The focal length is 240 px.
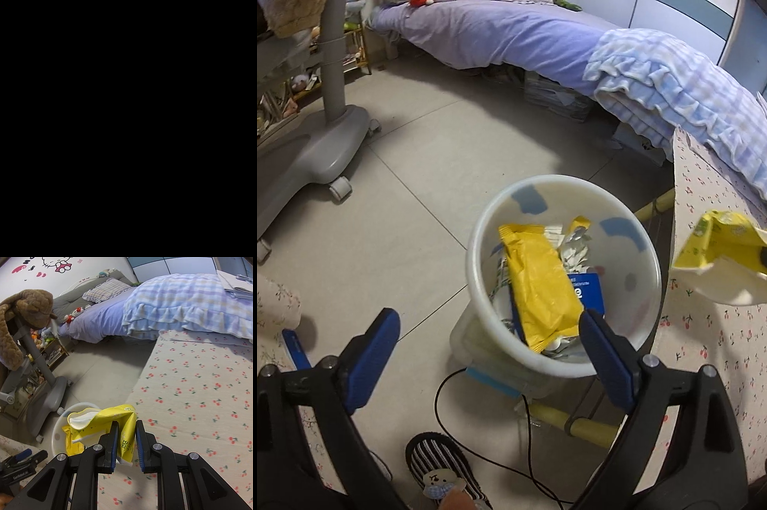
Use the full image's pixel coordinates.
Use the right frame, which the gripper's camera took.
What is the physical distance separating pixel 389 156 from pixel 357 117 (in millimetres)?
183

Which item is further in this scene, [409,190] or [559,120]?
[559,120]

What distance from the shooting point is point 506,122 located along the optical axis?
29.61 inches

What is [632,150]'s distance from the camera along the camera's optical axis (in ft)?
2.626

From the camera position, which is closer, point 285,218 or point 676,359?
point 676,359

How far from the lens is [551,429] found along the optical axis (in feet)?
1.243

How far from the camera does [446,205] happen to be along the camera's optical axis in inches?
22.26

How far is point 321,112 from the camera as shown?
54.2cm

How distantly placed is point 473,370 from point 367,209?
1.558 feet

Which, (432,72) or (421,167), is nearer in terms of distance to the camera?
(421,167)

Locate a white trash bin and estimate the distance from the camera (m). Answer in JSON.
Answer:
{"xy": [477, 251], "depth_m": 0.181}

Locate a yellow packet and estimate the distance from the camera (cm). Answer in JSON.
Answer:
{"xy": [540, 291], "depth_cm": 20.3}

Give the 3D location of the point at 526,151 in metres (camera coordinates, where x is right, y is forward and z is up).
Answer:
(0.048, 0.692, 0.318)

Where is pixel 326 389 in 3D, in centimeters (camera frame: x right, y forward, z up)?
(-5.5, 4.9, -4.2)

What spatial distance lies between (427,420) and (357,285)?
12.52 inches

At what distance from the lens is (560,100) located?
2.489 feet

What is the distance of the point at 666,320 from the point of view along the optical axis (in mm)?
178

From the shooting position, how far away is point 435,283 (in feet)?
1.569

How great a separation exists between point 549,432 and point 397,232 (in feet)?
1.792

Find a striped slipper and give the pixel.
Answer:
(440, 463)
